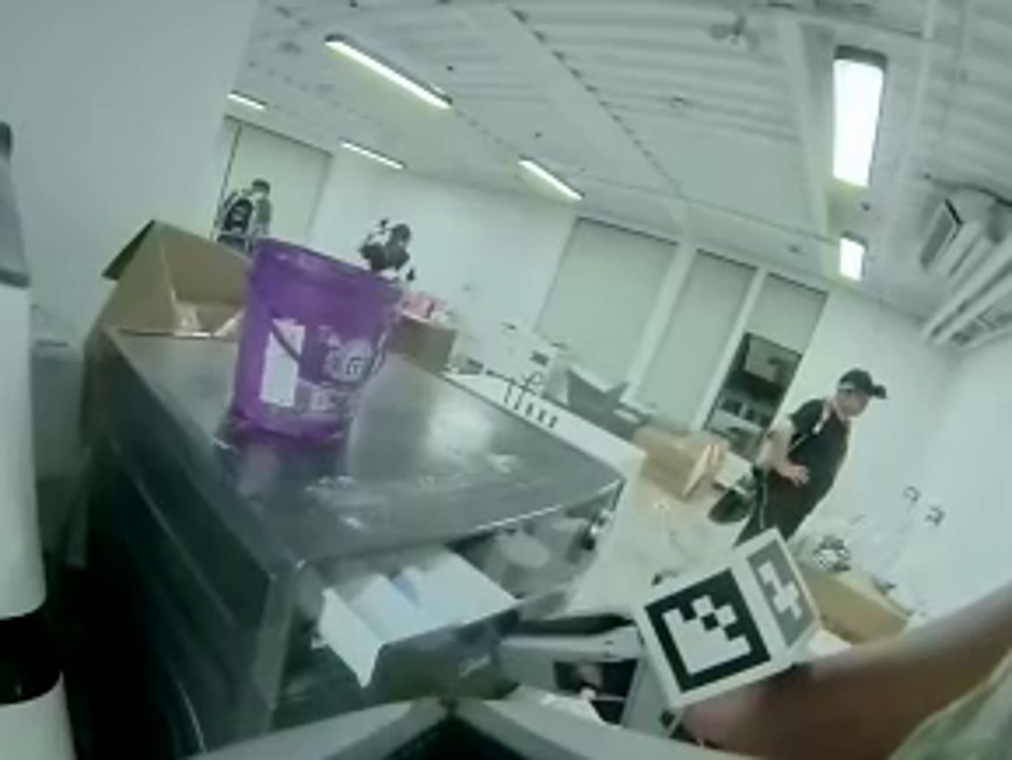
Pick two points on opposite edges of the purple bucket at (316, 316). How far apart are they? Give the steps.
Physical size ~ 13.5 cm
Opposite edges: (244, 326), (373, 369)
Size in the image = sqrt((373 - 244)**2 + (369 - 326)**2) = 136 px
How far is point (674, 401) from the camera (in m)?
4.96
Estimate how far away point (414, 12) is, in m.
2.88
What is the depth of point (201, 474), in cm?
43.5
